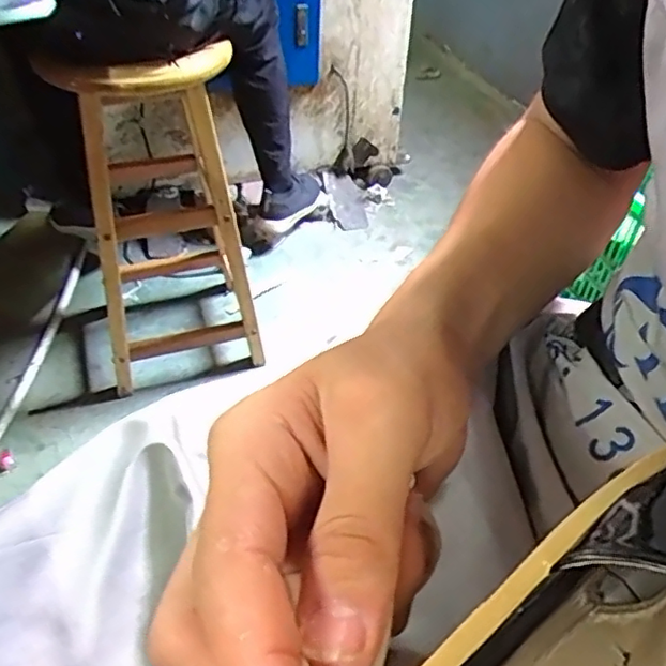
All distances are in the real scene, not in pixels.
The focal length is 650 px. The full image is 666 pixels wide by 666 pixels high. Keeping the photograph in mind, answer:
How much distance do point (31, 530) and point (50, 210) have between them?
1.500m

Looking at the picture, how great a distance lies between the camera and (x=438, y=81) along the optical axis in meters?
2.504

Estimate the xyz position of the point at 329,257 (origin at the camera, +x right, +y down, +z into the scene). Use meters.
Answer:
(-0.009, -0.190, 1.624)

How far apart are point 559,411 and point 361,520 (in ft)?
0.569

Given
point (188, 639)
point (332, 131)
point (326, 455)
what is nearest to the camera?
point (188, 639)

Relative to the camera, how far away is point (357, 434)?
167 mm

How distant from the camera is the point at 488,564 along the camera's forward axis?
260 mm

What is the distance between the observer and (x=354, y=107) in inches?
66.75

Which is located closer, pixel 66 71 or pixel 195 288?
pixel 66 71

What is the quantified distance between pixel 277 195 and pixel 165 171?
34.6 centimetres

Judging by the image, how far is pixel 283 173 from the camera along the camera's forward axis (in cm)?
153.2

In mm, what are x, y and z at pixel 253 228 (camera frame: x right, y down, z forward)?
(-209, -274, 1694)

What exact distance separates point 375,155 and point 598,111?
1.554m

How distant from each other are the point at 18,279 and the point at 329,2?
91.0cm

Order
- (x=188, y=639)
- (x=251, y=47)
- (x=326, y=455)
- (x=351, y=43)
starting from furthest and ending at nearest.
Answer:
1. (x=351, y=43)
2. (x=251, y=47)
3. (x=326, y=455)
4. (x=188, y=639)

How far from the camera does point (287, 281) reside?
1.533 m

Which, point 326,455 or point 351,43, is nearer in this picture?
point 326,455

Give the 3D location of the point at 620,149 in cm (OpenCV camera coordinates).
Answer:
(14.5, -9.2, 32.5)

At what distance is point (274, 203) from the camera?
155.5cm

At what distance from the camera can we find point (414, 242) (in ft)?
5.512

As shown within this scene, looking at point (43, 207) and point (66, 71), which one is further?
point (43, 207)

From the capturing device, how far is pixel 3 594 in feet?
0.872
